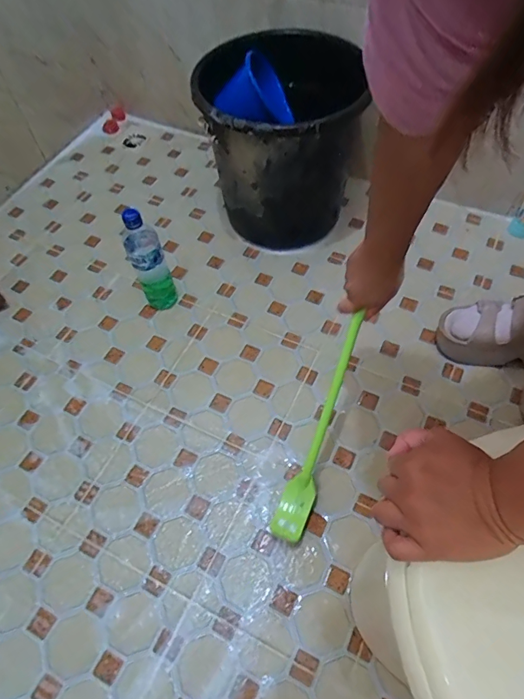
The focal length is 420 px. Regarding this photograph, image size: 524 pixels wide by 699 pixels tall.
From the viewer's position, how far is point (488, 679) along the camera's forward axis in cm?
26.1

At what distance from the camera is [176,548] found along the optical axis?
25.65 inches

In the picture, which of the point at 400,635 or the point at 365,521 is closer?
the point at 400,635

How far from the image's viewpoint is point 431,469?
11.73 inches

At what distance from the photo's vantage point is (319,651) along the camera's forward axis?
56.7 centimetres

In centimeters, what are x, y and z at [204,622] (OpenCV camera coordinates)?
(-8.4, 40.3, 59.3)

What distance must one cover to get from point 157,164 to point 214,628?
109.3 centimetres

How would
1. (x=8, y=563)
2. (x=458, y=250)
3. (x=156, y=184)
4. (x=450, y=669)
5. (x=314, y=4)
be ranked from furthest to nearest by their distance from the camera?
(x=156, y=184) → (x=458, y=250) → (x=314, y=4) → (x=8, y=563) → (x=450, y=669)

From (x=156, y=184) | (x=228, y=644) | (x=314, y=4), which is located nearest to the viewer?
(x=228, y=644)

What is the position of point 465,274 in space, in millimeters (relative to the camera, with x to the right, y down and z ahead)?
(445, -162, 939)

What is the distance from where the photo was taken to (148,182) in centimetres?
114.0

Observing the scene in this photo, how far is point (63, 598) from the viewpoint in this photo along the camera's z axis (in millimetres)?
621

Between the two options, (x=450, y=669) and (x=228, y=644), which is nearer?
(x=450, y=669)

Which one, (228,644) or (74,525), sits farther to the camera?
(74,525)

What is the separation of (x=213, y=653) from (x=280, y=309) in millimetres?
628

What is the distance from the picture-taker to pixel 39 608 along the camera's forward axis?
0.612 meters

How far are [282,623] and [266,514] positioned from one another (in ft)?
0.514

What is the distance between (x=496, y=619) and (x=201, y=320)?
727 millimetres

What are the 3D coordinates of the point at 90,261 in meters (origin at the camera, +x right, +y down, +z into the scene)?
(-0.391, -0.197, 0.986)

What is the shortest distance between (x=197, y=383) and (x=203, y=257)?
0.329 meters

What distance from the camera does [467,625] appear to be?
0.916ft

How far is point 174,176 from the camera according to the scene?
113.7 centimetres

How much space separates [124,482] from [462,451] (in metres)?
0.584
